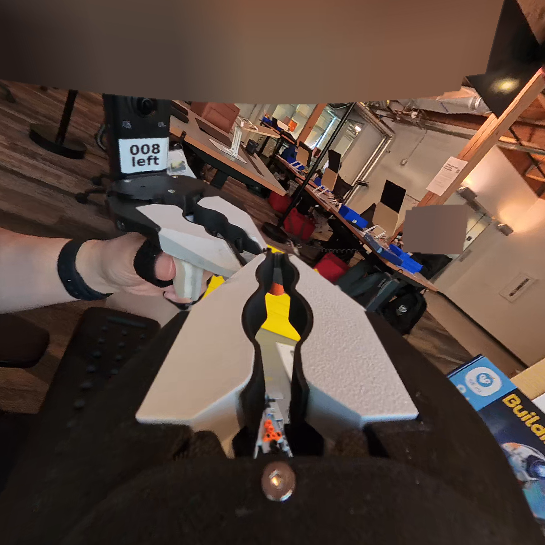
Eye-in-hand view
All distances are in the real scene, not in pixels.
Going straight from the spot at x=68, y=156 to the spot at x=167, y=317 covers 263.1 centimetres.
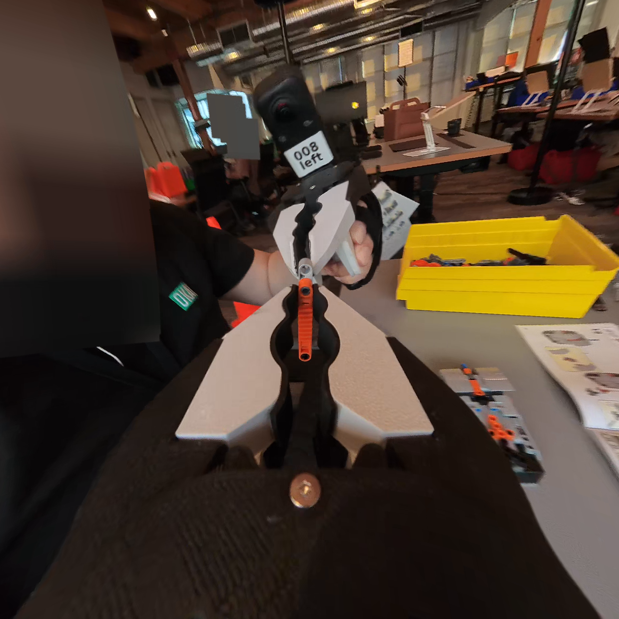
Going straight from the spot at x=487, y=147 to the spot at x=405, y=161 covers 40.1 centimetres.
